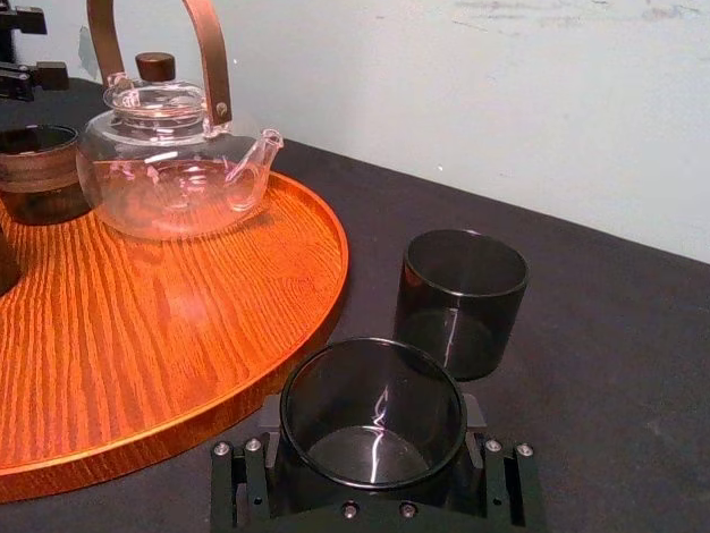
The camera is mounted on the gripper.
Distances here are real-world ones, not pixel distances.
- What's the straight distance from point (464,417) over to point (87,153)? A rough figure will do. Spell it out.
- Thirty-one centimetres.
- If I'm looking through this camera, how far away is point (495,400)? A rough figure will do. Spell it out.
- Twenty-three centimetres.
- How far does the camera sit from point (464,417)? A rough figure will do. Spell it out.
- Sixteen centimetres.
